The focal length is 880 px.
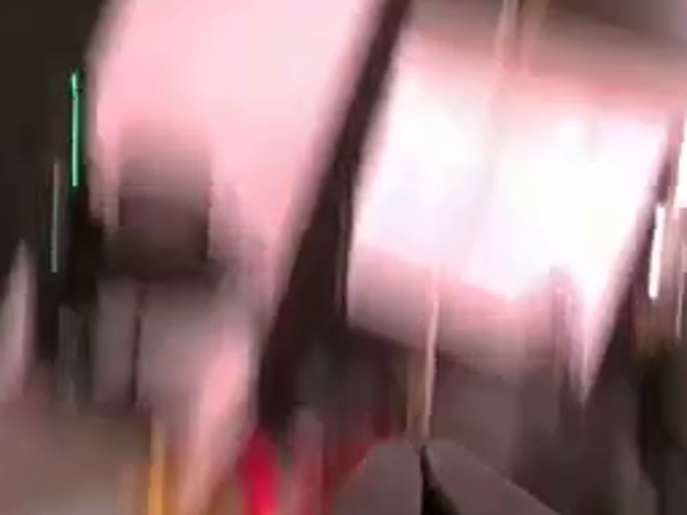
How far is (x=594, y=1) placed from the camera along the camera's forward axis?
11.234ft

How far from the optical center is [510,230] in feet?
10.60

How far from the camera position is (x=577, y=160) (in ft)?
10.82

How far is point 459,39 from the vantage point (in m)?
3.44

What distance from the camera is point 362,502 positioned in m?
0.08

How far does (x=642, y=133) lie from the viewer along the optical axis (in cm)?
330.5

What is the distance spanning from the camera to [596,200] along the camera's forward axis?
3256 millimetres

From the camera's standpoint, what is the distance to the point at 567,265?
318.7cm

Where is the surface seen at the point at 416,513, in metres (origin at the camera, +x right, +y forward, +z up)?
(0.007, 0.082, -0.024)

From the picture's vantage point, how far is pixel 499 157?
3.31 meters
